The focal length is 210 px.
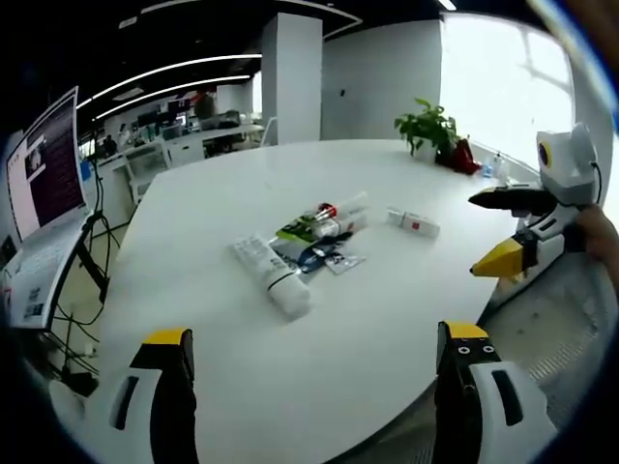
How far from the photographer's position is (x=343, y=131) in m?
3.246

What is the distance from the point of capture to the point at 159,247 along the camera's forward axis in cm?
33.4

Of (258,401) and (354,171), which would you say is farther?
(354,171)

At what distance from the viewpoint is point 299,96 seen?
249.2 centimetres

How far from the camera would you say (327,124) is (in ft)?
11.357

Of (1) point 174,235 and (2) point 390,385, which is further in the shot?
(1) point 174,235

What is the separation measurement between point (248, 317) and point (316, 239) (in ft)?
0.588

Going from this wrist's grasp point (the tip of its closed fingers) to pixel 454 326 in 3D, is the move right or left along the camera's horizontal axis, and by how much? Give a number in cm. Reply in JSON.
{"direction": "right", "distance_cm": 8.1}

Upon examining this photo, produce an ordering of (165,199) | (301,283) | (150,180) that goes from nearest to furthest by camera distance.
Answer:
(301,283)
(165,199)
(150,180)

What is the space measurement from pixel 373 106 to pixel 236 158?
2.605 meters

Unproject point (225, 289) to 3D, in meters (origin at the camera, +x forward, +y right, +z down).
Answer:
(0.267, -0.126, 0.083)

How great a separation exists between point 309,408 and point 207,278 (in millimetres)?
234

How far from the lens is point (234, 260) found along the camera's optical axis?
0.319 meters

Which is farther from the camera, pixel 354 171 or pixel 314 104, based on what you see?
pixel 314 104

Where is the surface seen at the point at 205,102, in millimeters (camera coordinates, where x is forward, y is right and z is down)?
(2917, -2058, -2451)

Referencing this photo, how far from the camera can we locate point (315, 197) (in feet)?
1.687

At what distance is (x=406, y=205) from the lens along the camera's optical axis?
19.58 inches

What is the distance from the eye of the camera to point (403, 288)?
0.272 metres

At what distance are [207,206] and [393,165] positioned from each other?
0.746 m

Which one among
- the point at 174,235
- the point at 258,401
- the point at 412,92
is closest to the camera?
the point at 258,401

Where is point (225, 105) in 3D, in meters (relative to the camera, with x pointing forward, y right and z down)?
(4.326, -2.340, -3.353)

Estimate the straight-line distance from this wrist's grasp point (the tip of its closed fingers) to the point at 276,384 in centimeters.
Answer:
11.7

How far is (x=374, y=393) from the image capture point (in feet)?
0.501

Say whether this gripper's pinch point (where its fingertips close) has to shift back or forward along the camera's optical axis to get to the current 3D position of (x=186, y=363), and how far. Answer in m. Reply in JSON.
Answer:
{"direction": "back", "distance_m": 0.059}

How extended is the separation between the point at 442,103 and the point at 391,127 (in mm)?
875

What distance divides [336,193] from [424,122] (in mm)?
755

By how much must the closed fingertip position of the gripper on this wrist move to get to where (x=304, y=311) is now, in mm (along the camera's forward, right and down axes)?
(120, -10, 50)
